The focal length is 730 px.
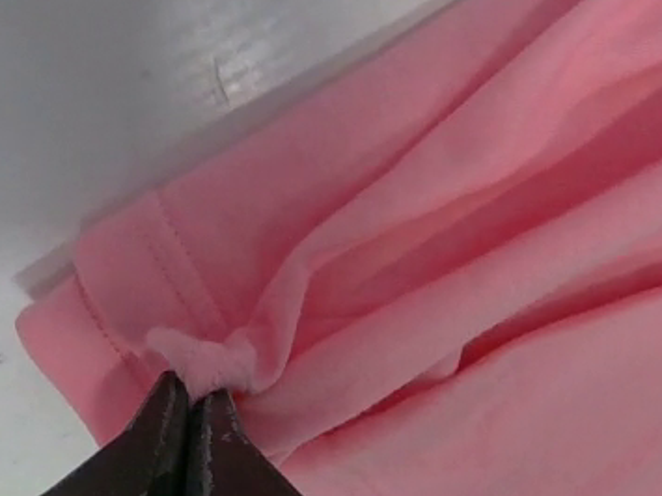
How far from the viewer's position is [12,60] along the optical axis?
0.14m

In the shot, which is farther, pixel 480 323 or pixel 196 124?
pixel 480 323

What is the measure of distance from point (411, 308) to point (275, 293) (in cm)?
3.7

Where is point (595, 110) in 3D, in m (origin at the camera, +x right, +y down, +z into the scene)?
(0.062, -0.032, 0.185)

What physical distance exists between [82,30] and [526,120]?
99mm

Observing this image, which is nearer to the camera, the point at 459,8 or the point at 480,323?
the point at 459,8

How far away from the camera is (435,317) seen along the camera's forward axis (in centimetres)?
19.2

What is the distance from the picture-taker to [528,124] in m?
0.18

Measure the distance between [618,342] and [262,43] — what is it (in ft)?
0.47

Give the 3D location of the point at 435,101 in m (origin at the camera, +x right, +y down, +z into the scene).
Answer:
(0.022, -0.032, 0.167)

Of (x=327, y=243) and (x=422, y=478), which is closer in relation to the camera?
(x=327, y=243)

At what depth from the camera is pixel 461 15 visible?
0.16 m

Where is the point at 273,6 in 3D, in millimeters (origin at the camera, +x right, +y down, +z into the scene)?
(-12, -48, 148)

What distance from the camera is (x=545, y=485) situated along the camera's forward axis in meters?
0.25

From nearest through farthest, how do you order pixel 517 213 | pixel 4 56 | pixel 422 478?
pixel 4 56, pixel 517 213, pixel 422 478

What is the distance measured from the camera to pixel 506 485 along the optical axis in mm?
241

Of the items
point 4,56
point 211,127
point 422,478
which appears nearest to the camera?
point 4,56

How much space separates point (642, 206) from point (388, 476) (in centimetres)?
10.4

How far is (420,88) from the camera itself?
16.5 cm

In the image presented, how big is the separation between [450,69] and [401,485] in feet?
0.42

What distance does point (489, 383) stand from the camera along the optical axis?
0.707 ft

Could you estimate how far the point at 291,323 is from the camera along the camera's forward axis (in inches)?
6.96
